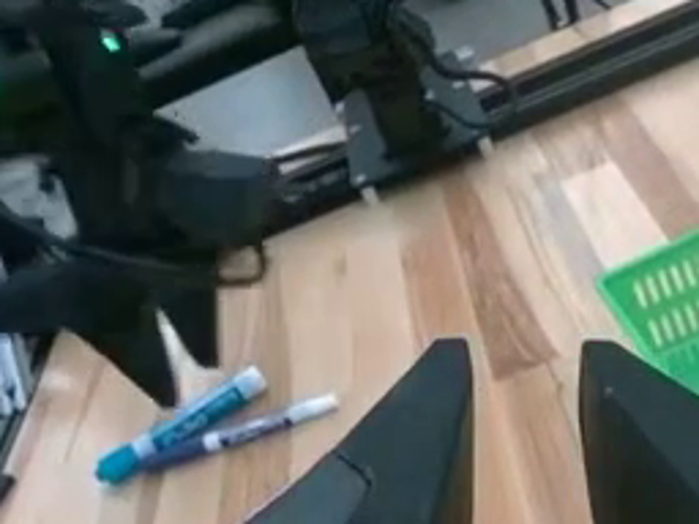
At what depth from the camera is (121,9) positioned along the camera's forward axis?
480 millimetres

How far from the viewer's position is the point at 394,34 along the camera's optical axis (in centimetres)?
71.3

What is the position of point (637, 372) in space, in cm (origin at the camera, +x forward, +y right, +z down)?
(9.1, 3.0, 1.2)

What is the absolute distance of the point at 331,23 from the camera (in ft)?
2.241

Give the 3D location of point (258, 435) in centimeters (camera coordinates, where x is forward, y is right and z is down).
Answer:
(57.1, -5.5, 10.8)

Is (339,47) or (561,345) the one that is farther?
(339,47)

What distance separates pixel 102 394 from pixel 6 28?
347 millimetres

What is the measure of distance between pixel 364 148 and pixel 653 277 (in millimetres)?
371

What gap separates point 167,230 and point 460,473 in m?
0.409

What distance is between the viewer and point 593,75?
2.417ft

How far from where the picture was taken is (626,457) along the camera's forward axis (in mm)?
83

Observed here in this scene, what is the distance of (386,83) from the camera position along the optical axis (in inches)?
28.93

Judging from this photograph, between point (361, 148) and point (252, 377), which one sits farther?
point (361, 148)

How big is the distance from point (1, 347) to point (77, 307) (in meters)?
0.371

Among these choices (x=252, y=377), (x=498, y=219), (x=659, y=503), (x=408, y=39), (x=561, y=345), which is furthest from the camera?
(x=408, y=39)

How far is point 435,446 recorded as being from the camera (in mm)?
76

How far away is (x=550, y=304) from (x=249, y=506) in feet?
0.707

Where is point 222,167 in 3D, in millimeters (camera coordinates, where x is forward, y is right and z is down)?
(467, -64, -49)

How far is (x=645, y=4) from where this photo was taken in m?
0.829

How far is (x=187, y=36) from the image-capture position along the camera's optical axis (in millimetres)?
1206

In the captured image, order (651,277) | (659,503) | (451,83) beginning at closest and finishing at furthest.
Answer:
(659,503) → (651,277) → (451,83)

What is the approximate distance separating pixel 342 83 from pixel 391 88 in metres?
0.042

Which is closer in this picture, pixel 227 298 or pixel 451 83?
pixel 227 298
